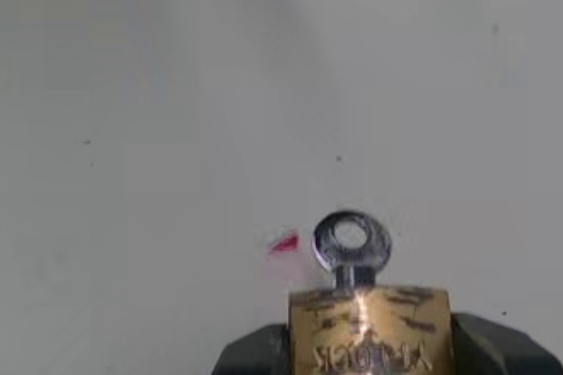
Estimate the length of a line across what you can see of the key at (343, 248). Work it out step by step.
Physical span ~ 1.3 cm
Edges: (314, 248), (391, 248)
Span in the image = 391 - 314 = 77 px
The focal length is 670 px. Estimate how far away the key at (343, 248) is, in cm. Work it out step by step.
Depth = focal length * physical span / span in the image = 670 * 1.3 / 77 = 11.3 cm
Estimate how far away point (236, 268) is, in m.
0.119
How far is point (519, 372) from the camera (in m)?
0.076
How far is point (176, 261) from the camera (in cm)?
11.8
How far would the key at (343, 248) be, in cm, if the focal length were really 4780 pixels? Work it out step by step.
Depth = focal length * physical span / span in the image = 4780 * 1.3 / 77 = 80.7 cm
